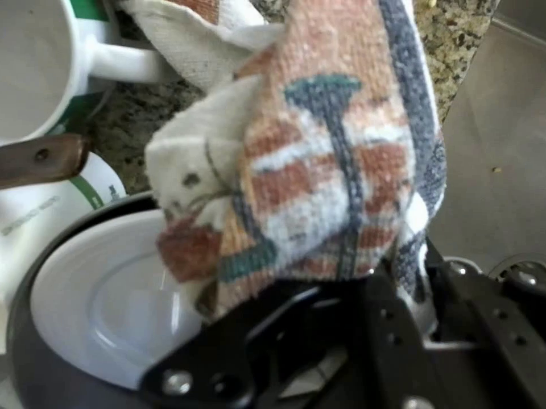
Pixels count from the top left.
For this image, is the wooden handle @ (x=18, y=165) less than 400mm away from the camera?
yes

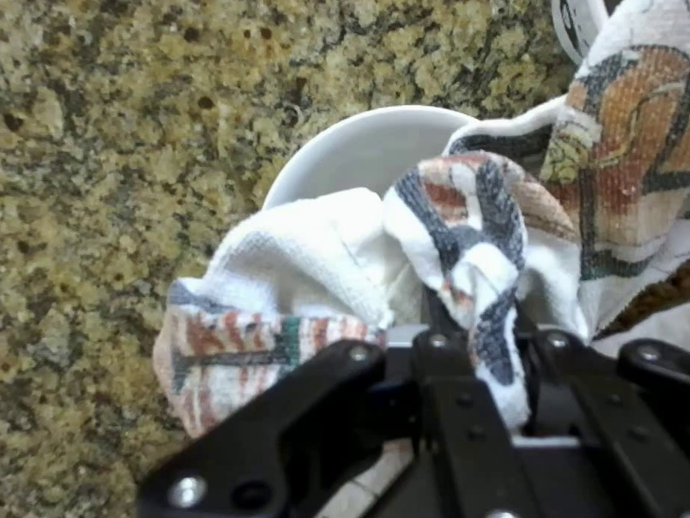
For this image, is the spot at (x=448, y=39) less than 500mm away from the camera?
yes

